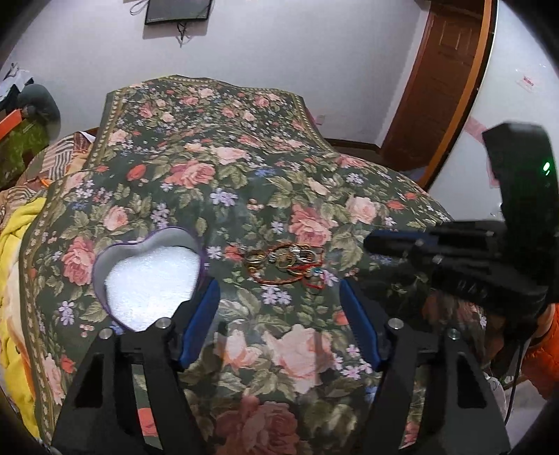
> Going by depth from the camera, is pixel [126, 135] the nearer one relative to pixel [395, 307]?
nope
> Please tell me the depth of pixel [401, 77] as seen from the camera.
The z-distance from the camera to pixel [401, 77] is 1550 mm.
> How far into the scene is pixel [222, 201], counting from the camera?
The z-distance from the camera to pixel [222, 201] is 227 mm.
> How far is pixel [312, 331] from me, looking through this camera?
The camera sees pixel [312, 331] at a depth of 167 mm.
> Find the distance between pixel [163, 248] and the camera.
The camera sees pixel [163, 248] at a depth of 169 mm.
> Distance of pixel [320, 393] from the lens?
In camera coordinates, pixel [320, 393] has a depth of 125 mm.
